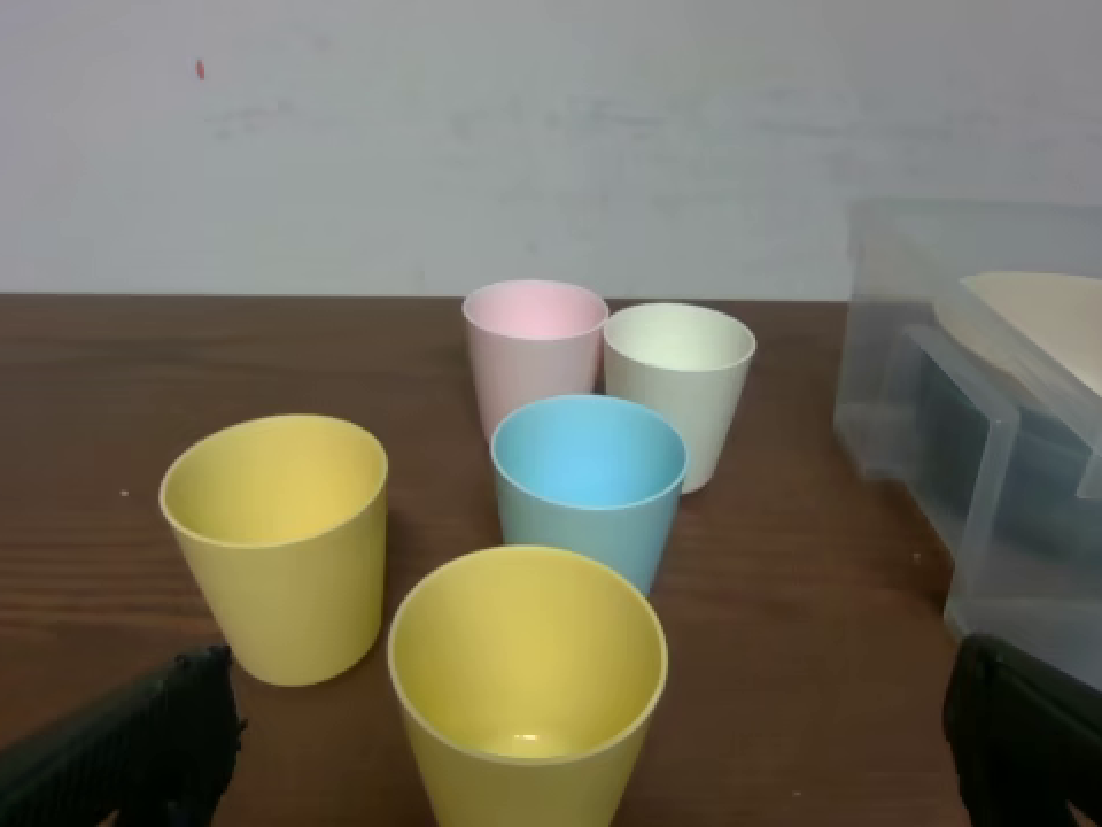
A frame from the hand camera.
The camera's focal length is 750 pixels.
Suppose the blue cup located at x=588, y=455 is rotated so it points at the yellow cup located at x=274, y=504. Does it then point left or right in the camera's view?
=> Left.
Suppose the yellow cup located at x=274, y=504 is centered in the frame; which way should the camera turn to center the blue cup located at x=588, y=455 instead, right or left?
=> Right.
